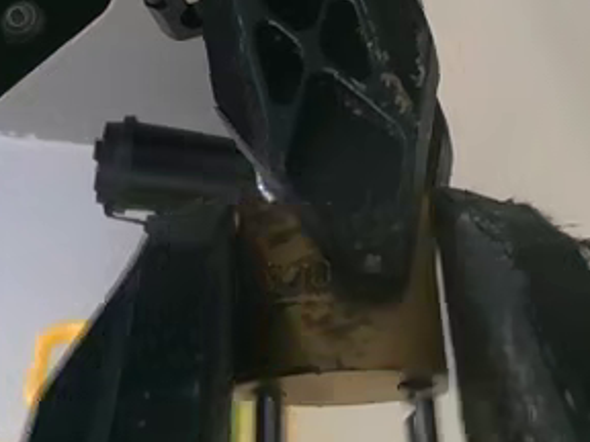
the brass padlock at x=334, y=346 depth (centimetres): 9
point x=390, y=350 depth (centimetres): 9
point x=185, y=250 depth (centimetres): 8
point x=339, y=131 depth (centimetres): 9
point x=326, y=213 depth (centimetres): 9
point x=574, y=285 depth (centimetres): 7
